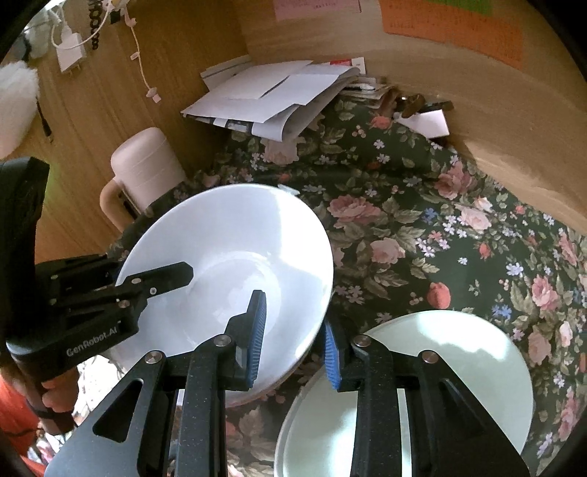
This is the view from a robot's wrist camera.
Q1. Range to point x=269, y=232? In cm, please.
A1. About 15.8 centimeters

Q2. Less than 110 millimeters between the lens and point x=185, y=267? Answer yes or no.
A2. No

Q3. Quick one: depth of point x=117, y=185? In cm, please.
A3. About 21.3 centimeters

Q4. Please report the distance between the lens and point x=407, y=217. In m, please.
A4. About 0.229 meters

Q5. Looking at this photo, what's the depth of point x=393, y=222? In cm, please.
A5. About 23.0 centimeters

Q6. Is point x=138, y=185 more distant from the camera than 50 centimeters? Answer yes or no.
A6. No

